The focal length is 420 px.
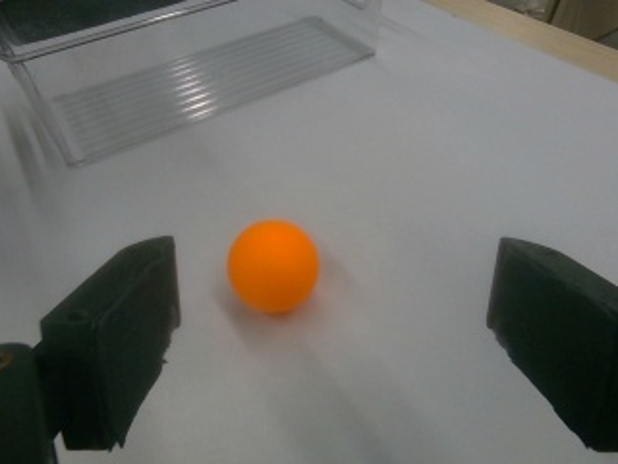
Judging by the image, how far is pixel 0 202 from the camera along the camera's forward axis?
24.5 cm

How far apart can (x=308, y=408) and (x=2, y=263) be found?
0.577 ft

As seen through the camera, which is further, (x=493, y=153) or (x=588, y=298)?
(x=493, y=153)

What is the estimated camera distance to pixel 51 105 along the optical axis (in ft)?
0.76

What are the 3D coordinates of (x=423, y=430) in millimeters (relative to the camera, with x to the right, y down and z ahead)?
(44, 76, 162)

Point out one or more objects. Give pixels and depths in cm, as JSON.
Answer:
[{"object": "tray", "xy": [178, 66], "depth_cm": 32.5}, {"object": "ball", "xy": [273, 265], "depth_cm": 17.0}]

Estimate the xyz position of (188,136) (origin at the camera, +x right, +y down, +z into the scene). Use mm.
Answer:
(-82, -65, 281)

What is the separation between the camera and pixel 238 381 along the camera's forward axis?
0.17m

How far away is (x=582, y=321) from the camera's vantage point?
0.237ft

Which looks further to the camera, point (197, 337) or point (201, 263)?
point (201, 263)

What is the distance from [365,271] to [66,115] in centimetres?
23.9

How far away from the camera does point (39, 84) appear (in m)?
0.22

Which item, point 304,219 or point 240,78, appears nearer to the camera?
point 304,219

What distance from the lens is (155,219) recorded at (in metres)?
0.23

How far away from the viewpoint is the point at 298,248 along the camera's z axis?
0.569 feet

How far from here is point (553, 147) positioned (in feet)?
0.88

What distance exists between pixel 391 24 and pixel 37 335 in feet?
1.20

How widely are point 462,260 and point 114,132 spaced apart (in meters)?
0.24
